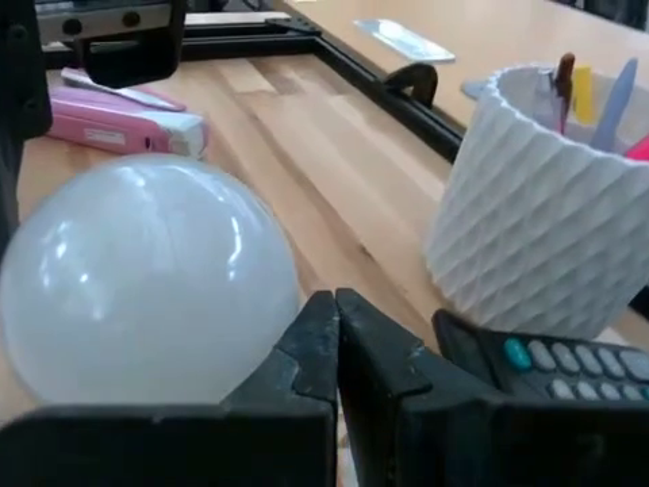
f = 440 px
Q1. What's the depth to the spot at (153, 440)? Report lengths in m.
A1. 0.034

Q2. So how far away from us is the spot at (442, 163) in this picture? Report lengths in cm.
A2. 41.2

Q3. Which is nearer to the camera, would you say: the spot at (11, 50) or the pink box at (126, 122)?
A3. spot at (11, 50)

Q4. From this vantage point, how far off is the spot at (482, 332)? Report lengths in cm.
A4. 22.1

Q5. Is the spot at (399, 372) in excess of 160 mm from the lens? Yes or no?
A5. no

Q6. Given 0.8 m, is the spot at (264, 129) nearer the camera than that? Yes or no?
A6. yes

